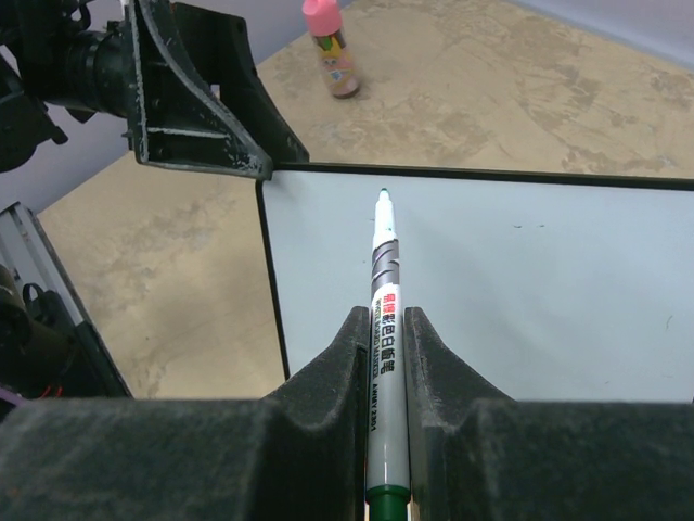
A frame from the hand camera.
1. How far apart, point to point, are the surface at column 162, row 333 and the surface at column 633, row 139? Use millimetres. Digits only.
550
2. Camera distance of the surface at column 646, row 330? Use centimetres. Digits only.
25.1
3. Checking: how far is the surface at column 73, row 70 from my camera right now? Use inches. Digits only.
13.1
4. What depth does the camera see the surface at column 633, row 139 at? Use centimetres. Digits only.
48.6
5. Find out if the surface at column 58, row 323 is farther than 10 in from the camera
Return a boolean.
true
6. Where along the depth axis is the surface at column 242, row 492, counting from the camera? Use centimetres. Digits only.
3.2
